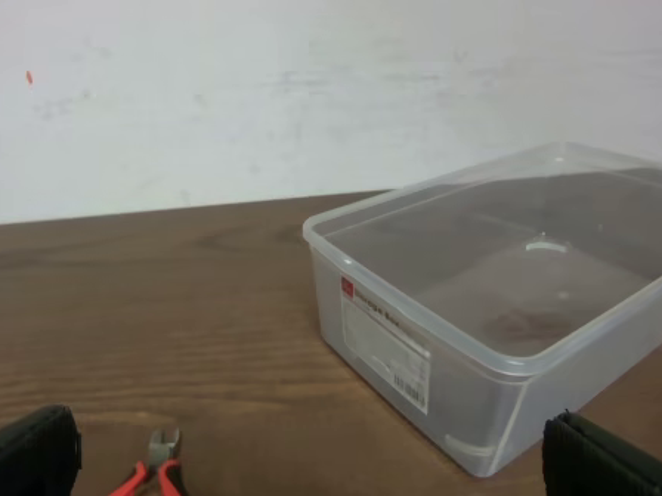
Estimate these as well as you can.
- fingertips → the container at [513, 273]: 40.3cm
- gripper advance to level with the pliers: 12.6cm
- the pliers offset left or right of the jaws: left: 8.5cm
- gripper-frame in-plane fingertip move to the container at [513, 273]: right: 18.9cm, down: 13.2cm
